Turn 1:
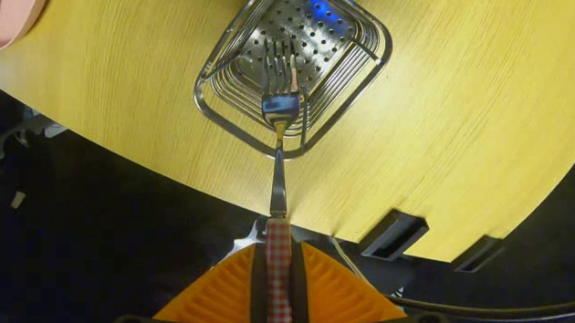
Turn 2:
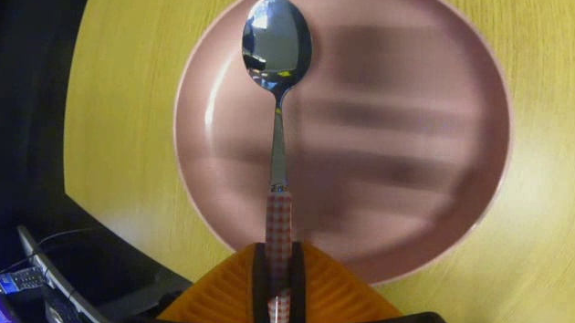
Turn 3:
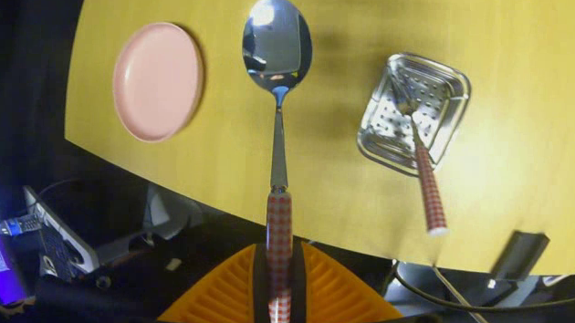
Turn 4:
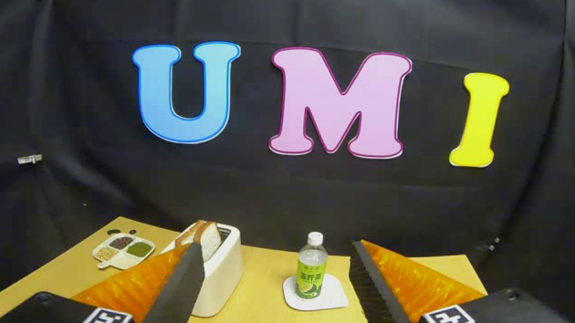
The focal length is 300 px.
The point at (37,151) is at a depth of 88.2 cm.
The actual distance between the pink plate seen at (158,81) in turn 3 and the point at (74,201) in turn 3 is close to 98.3 cm.
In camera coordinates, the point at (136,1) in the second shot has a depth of 26.4 cm.
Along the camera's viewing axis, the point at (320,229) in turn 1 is 34.5 cm out.
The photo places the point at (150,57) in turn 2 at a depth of 25.9 cm.
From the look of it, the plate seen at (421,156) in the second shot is 16.6 cm from the camera.
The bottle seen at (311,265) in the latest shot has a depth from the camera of 57.2 cm.
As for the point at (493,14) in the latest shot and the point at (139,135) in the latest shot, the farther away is the point at (139,135) in the latest shot.
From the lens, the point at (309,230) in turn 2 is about 20.3 cm away.
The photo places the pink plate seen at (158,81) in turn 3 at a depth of 44.7 cm.
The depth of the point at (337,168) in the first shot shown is 29.1 cm.
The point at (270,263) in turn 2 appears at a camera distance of 12.8 cm.
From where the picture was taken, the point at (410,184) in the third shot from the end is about 17.1 cm away.
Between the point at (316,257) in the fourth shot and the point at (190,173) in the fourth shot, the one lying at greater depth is the point at (190,173) in the fourth shot.
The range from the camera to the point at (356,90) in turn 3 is 33.0 cm.
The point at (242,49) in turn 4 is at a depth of 73.3 cm.
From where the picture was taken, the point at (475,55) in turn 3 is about 26.3 cm away.
